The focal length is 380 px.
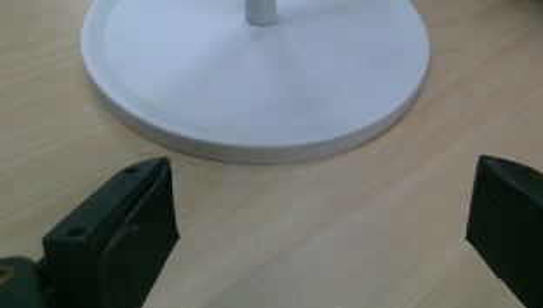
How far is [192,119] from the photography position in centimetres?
18.2

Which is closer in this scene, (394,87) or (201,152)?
(201,152)

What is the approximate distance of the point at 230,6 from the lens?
0.243 meters

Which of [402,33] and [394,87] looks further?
[402,33]

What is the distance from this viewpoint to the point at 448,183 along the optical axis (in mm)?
179

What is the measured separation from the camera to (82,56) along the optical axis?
0.207 m

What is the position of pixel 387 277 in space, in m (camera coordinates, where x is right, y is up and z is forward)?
(0.047, -0.050, 0.150)

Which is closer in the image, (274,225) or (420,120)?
(274,225)

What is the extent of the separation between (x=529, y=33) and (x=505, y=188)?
0.239 metres

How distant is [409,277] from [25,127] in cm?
19.2

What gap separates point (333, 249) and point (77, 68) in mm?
172

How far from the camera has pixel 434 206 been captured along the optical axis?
17.1 centimetres

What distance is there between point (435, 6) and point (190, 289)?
0.257m

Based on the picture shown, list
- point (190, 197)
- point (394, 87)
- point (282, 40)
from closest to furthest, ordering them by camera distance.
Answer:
point (190, 197) → point (394, 87) → point (282, 40)

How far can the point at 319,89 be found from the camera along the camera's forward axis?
0.656 ft

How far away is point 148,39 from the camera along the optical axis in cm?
21.8

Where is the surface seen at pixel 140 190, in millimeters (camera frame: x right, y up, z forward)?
(-28, -8, 82)

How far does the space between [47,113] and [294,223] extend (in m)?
0.138

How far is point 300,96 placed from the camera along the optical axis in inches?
7.70

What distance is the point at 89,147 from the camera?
0.601ft

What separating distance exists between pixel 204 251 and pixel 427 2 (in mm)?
243

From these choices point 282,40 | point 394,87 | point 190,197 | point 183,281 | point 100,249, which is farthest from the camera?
point 282,40

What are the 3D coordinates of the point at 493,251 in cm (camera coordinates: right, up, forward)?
(5.3, -2.3, 8.7)
